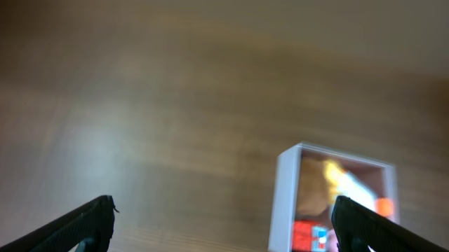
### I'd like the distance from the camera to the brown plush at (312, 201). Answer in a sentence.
From where the picture was taken, the brown plush at (312, 201) is about 0.396 metres away.

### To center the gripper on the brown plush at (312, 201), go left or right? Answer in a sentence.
To reach the brown plush at (312, 201), the hand has to go right.

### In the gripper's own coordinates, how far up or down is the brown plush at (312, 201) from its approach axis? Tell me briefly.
Move 0.221 metres down.

